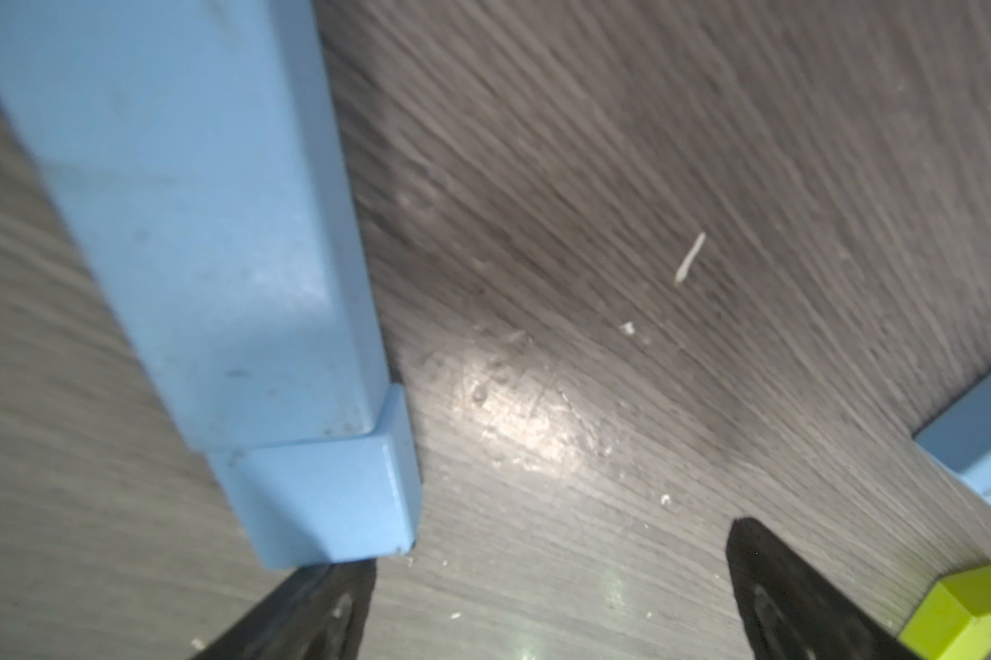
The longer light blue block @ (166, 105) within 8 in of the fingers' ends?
yes
